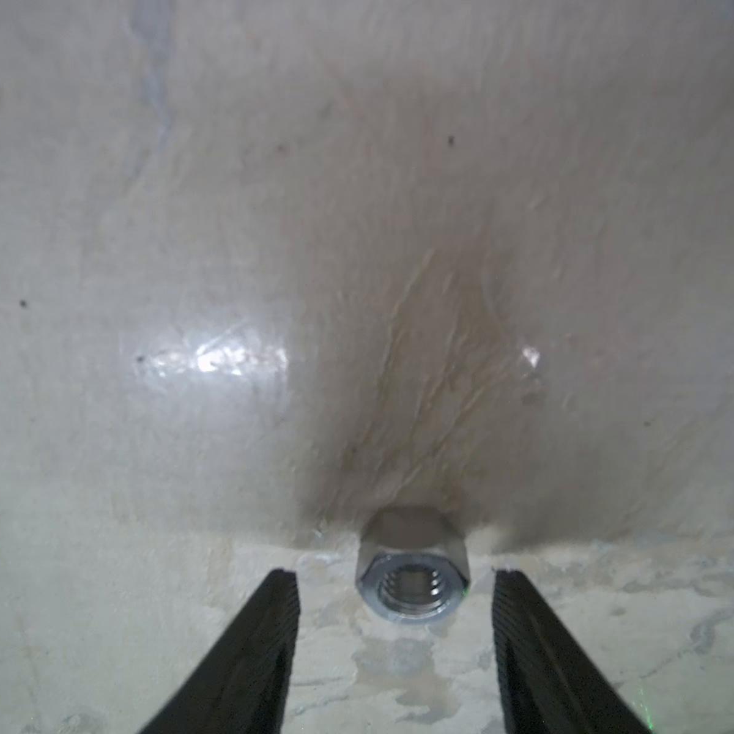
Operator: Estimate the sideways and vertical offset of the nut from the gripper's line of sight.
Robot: right by 0.3cm and up by 1.1cm
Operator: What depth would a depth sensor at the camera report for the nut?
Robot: approximately 9.1cm
